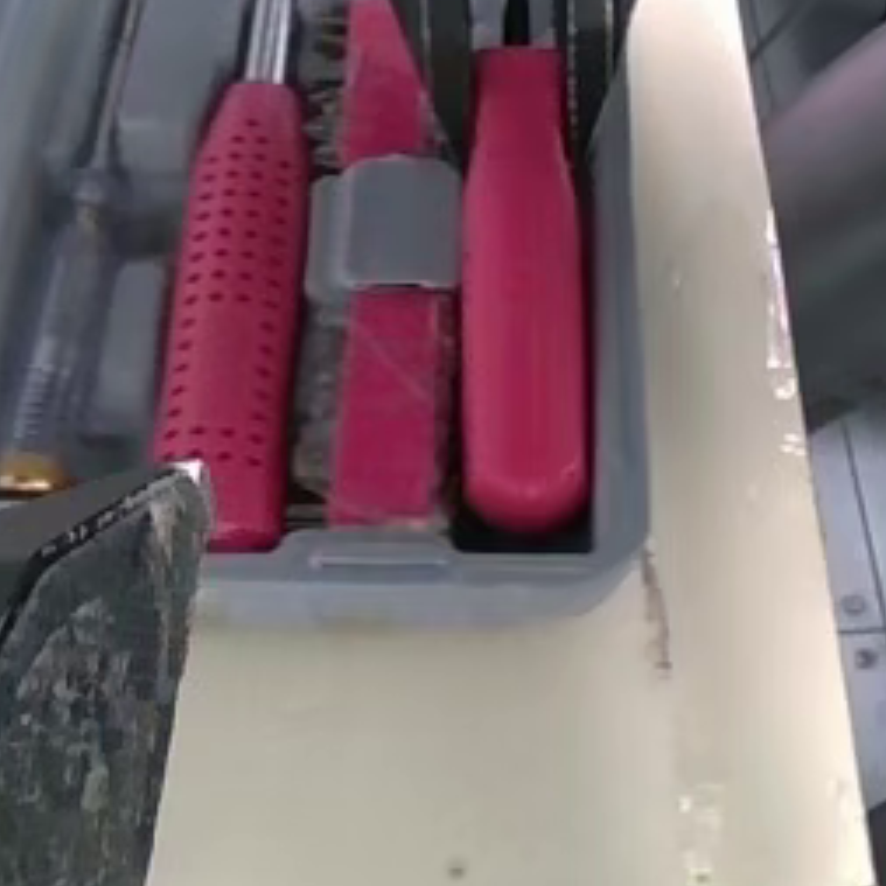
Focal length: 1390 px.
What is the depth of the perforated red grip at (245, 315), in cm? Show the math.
True span ≈ 2.1 cm
Endpoints: (172, 310), (298, 320)
Span in the image = √((298 − 172)² + (320 − 310)²) = 126 px
Depth = focal length × true span / span in the image = 1390 × 2.1 / 126 = 23.2 cm
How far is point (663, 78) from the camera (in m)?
0.293
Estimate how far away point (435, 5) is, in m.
0.254
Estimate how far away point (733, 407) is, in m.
0.250
